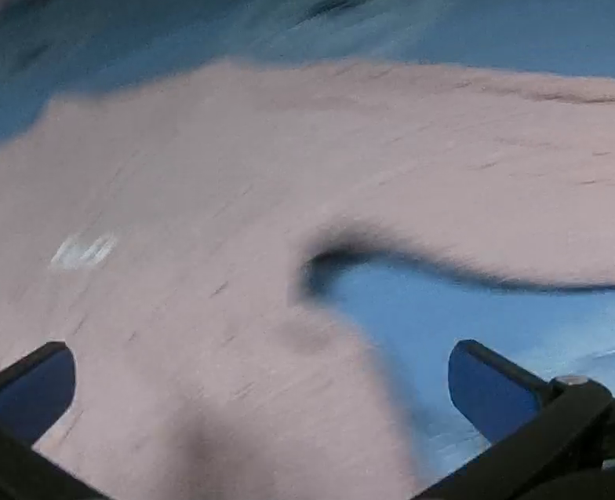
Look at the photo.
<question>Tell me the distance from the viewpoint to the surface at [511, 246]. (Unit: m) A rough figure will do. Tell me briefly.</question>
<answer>From the lens, the surface at [511, 246] is about 0.21 m away.</answer>
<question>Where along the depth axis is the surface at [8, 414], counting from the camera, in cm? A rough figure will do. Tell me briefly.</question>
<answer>The surface at [8, 414] sits 9 cm from the camera.</answer>
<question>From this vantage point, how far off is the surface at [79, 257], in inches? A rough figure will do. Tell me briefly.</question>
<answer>The surface at [79, 257] appears at a camera distance of 11 in.</answer>
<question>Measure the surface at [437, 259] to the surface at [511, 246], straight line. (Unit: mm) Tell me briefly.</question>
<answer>The Euclidean distance from the surface at [437, 259] to the surface at [511, 246] measures 28 mm.</answer>
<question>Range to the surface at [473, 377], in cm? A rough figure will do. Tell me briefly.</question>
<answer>The depth of the surface at [473, 377] is 12 cm.</answer>
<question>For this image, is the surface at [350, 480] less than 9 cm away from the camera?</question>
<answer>Nope.</answer>
